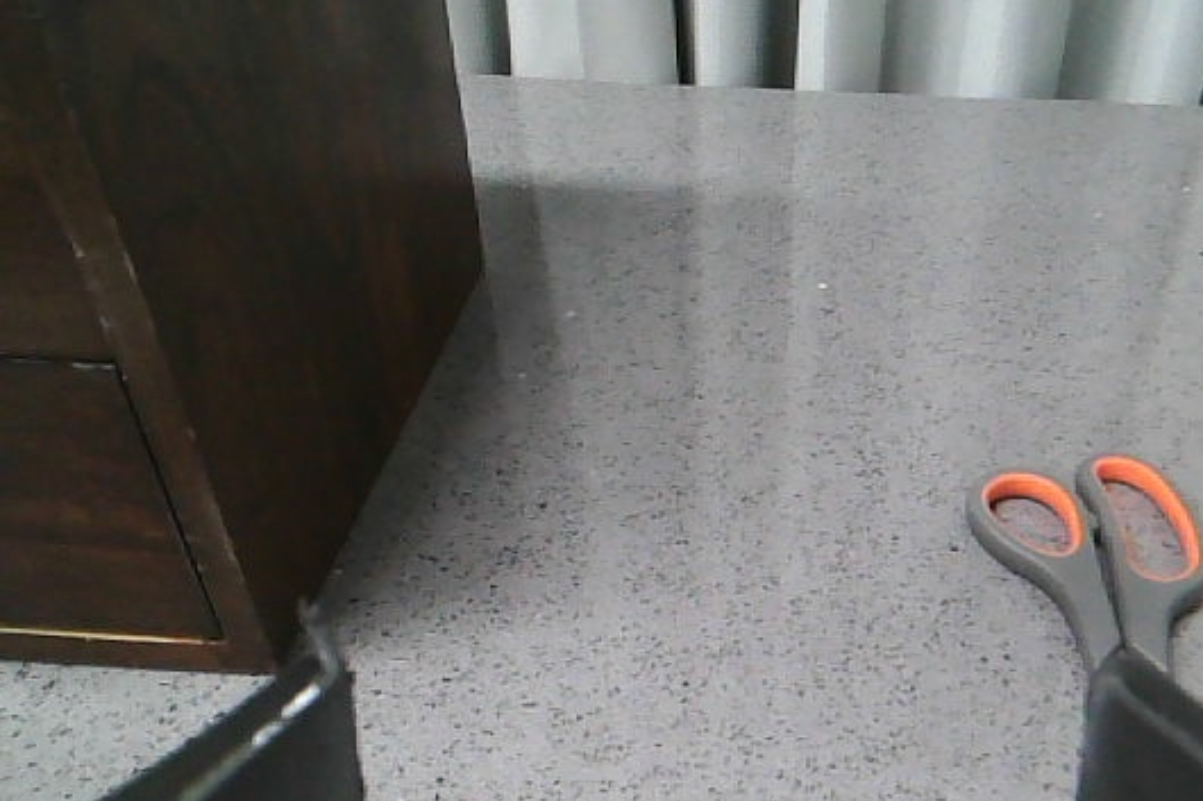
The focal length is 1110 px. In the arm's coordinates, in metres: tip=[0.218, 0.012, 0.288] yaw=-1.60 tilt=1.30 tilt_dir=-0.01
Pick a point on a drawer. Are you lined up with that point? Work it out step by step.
Drawer: at (94, 554)
Spot straight below the gripper: below the image
Offset right in the image ≈ -0.182 m
Offset up in the image ≈ 0.158 m
Image right, in the arm's axes = (cos(yaw), sin(yaw)) = (cos(-1.60), sin(-1.60)) = (-0.029, -1.000)
Image up, in the arm's axes = (-sin(yaw), cos(yaw)) = (1.000, -0.029)
Move = offset right * image right + offset up * image up = -0.182 * (-0.029, -1.000) + 0.158 * (1.000, -0.029) = (0.163, 0.177) m
Goal = tip + move = (0.218, 0.012) + (0.163, 0.177) = (0.381, 0.189) m
Length of the move = sqrt(0.163^2 + 0.177^2) = 0.241 m
Lined up (within 0.02 m)? 0.241 >= 0.02, so no
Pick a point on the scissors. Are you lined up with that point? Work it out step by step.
Scissors: at (1131, 613)
Spot straight below the gripper: below the image
Offset right in the image ≈ 0.117 m
Offset up in the image ≈ 0.169 m
Image right, in the arm's axes = (cos(yaw), sin(yaw)) = (cos(-1.60), sin(-1.60)) = (-0.029, -1.000)
Image up, in the arm's axes = (-sin(yaw), cos(yaw)) = (1.000, -0.029)
Move = offset right * image right + offset up * image up = 0.117 * (-0.029, -1.000) + 0.169 * (1.000, -0.029) = (0.166, -0.122) m
Goal = tip + move = (0.218, 0.012) + (0.166, -0.122) = (0.384, -0.110) m
Length of the move = sqrt(0.166^2 + (-0.122)^2) = 0.206 m
Lined up (within 0.02 m)? 0.206 >= 0.02, so no
